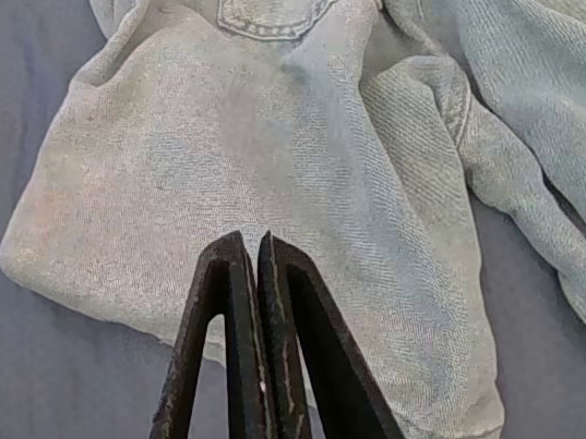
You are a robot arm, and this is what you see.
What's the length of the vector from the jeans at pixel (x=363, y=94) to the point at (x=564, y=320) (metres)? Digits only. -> 0.156
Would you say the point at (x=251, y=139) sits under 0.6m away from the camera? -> yes
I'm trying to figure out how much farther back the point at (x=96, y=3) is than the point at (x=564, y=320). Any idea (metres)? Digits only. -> 0.112
